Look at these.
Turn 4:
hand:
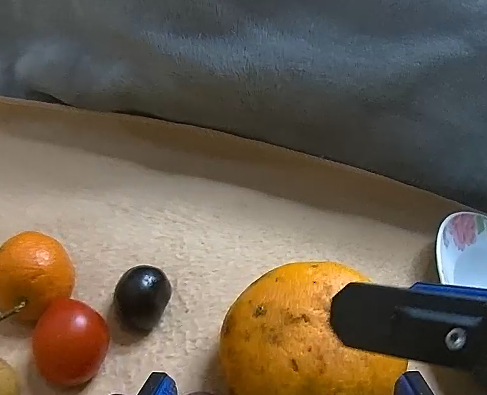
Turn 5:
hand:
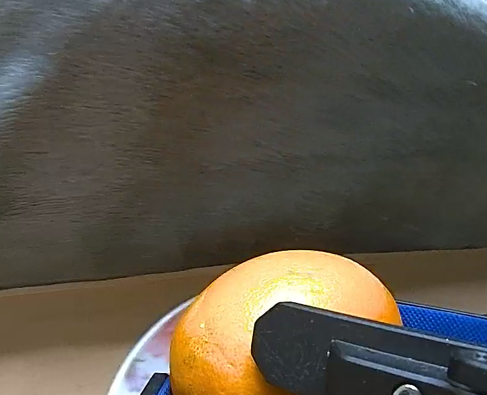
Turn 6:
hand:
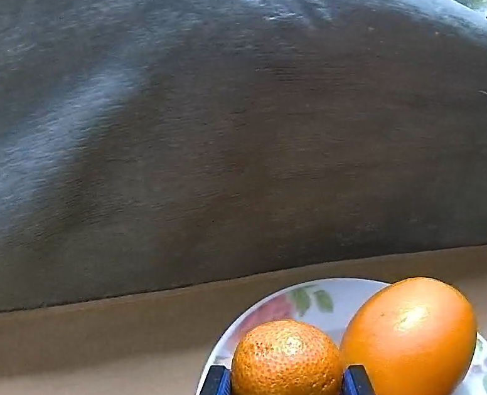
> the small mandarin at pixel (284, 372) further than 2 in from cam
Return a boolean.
true
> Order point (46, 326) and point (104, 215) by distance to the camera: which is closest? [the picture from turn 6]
point (104, 215)
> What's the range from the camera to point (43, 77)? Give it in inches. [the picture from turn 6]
~4.8 in
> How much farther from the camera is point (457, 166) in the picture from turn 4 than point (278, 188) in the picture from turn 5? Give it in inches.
2.8 in
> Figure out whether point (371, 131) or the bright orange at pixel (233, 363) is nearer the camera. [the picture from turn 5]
the bright orange at pixel (233, 363)
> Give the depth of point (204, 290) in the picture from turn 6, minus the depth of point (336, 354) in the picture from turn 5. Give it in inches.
5.2 in
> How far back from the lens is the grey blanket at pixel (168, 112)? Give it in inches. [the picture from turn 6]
~5.5 in
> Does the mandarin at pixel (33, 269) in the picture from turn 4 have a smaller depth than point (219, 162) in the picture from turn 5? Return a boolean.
true
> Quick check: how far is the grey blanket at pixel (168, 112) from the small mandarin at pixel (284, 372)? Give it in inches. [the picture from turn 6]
~3.9 in
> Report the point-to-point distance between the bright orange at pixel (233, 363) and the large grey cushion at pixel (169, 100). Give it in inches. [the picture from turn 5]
~3.5 in
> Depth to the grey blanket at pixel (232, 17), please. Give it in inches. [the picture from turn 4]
~7.8 in
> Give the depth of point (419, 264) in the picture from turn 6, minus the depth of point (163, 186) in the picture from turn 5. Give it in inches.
3.8 in
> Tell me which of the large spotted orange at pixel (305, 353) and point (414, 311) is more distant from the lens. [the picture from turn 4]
the large spotted orange at pixel (305, 353)
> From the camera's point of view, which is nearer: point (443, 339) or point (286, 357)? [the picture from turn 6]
point (286, 357)
